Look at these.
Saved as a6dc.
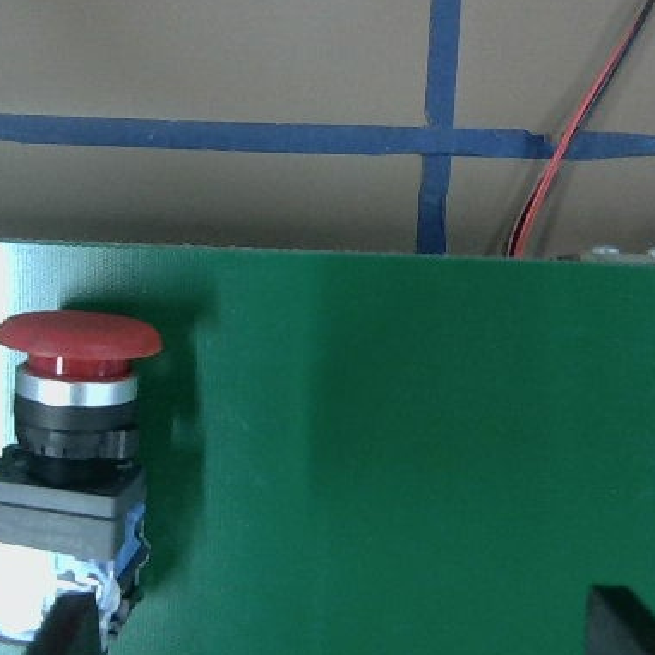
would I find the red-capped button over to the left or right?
Left
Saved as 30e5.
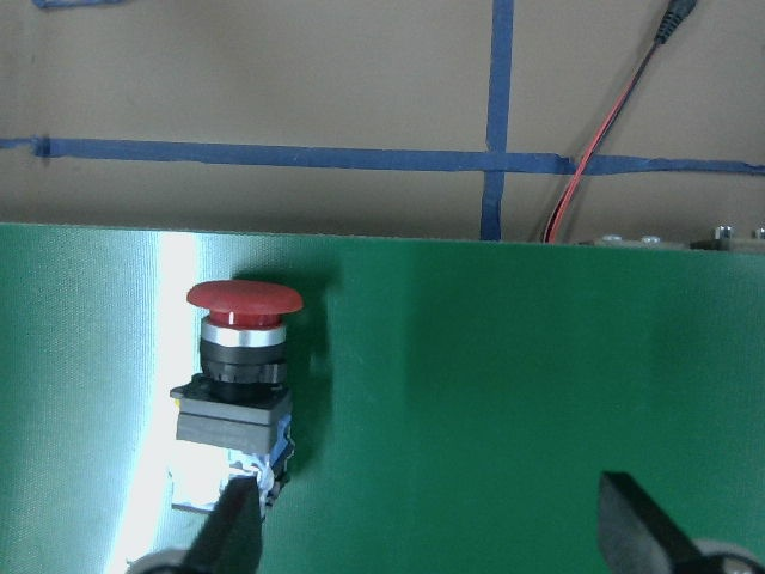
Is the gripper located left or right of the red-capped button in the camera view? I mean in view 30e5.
Right
